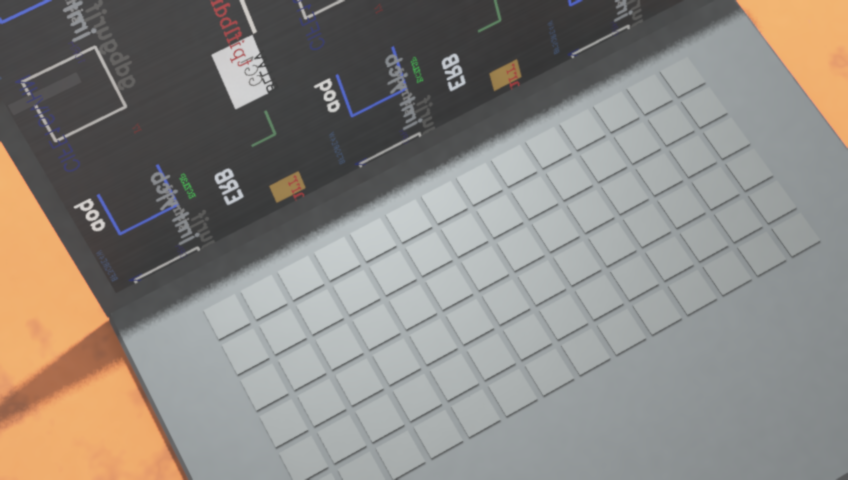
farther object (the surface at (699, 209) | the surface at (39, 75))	The surface at (699, 209).
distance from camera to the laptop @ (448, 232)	25.2 inches.
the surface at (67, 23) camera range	21.2 inches.
